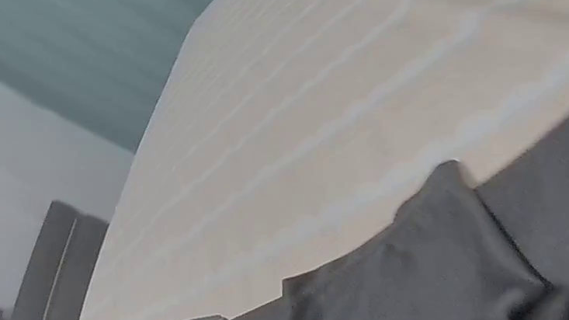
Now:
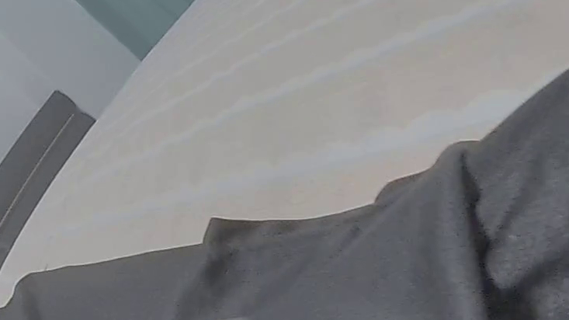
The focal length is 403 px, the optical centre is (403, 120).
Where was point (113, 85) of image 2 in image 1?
[113, 181]
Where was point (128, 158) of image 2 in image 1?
[168, 247]
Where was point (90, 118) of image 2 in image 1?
[98, 219]
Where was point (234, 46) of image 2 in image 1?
[233, 121]
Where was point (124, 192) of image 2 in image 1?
[179, 277]
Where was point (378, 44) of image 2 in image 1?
[368, 96]
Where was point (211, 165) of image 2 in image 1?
[259, 231]
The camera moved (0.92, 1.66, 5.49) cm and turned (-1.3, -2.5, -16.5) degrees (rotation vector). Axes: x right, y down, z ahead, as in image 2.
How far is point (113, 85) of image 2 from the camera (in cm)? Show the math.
Match in image 1: (113, 181)
Lens distortion: too large to triangulate
Depth by eye ≈ 202.8 cm
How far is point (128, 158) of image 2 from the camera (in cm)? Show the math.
Match in image 1: (168, 247)
Lens distortion: too large to triangulate
Depth by eye ≈ 39.5 cm
